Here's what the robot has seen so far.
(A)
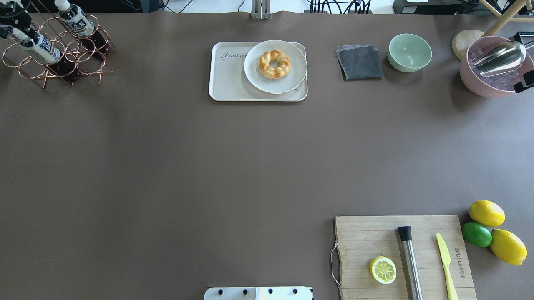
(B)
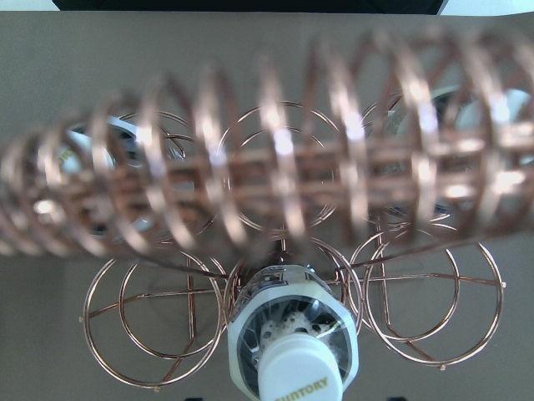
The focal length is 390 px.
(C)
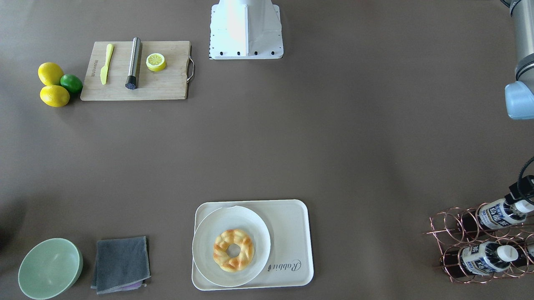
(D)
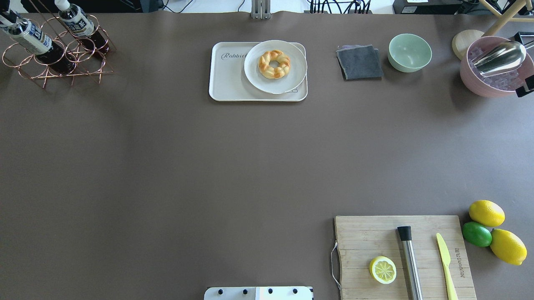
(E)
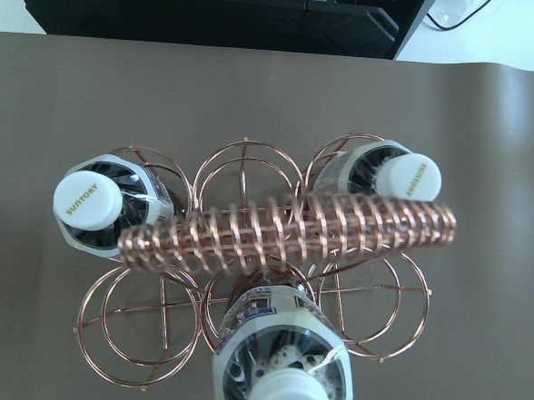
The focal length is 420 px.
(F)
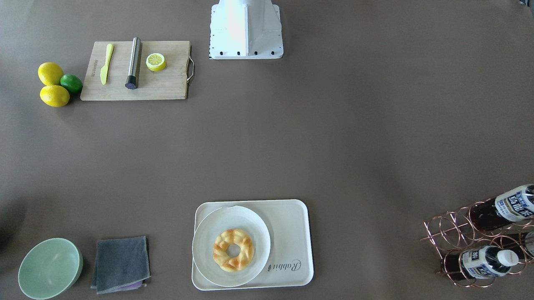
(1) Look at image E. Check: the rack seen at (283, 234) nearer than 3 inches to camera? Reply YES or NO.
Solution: NO
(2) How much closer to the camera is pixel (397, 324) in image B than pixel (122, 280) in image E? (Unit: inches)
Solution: 2.4
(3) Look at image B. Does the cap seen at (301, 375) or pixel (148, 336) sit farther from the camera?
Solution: pixel (148, 336)
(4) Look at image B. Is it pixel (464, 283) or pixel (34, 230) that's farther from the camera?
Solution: pixel (464, 283)
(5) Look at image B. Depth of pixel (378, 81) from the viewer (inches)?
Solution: 14.7
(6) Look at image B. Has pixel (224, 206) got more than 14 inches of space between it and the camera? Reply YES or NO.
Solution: NO
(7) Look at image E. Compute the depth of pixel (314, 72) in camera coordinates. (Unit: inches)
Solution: 18.0
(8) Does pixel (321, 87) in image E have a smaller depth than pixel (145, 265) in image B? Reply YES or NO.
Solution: NO
